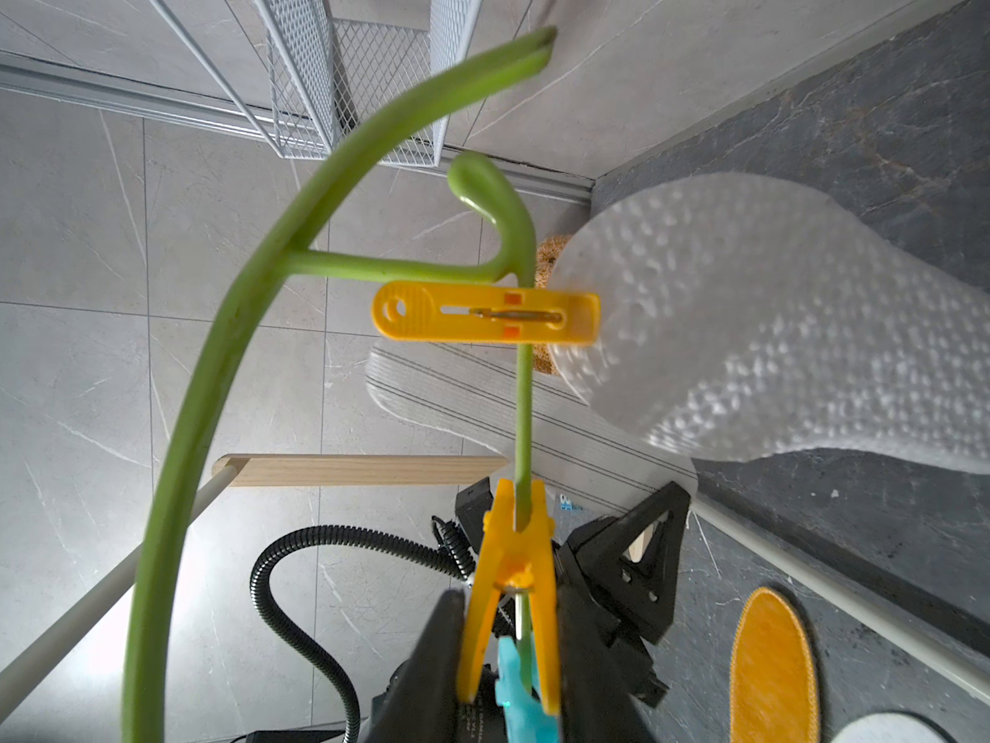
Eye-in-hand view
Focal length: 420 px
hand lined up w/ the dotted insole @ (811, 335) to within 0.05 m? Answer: No
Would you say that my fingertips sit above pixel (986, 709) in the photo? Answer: Yes.
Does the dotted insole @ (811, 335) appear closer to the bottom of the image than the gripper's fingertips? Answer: No.
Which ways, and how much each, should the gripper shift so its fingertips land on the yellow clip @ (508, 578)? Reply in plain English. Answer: From the current fingertip position, the yellow clip @ (508, 578) is reached by moving 0.002 m to the left, 0.003 m up and 0.006 m forward.
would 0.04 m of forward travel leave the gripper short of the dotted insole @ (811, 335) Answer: Yes
